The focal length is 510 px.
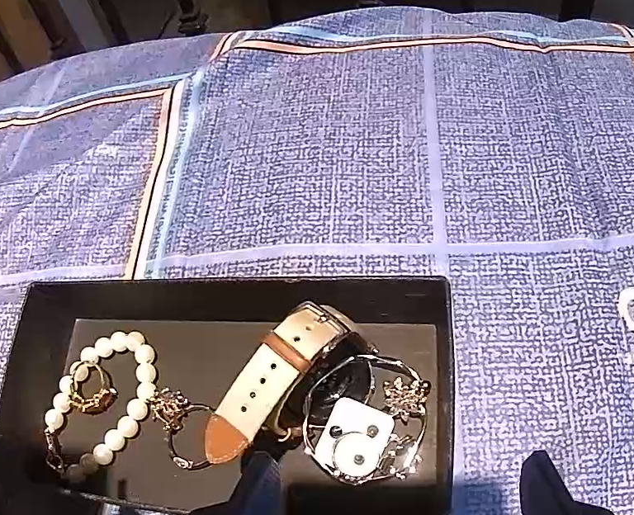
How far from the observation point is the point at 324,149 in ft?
0.951

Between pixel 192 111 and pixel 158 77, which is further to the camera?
pixel 158 77

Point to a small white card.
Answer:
[354, 440]

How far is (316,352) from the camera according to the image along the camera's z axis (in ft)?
0.553

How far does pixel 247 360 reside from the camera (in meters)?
0.234

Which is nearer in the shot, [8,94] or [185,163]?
[185,163]

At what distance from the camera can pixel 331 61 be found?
327mm

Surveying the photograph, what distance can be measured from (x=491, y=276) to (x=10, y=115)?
404 mm

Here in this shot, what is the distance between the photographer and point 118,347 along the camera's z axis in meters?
0.245

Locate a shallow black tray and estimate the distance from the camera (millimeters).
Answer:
(234, 291), 215 millimeters

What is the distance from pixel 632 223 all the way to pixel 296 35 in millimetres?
246

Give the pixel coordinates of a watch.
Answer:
(276, 390)

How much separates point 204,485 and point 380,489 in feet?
0.260

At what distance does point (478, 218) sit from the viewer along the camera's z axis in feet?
0.834

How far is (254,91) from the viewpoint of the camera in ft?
1.074

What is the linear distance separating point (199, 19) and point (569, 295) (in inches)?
23.17

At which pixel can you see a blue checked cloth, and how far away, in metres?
(482, 167), 0.269 metres

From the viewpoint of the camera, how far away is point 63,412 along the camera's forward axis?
23.3 centimetres

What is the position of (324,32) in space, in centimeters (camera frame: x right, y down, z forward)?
(0.1, -16.0, 33.7)

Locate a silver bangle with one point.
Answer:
(391,374)

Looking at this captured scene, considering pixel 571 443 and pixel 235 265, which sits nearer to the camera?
pixel 571 443

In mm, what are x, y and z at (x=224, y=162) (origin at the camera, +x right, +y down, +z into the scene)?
(-56, -58, 301)
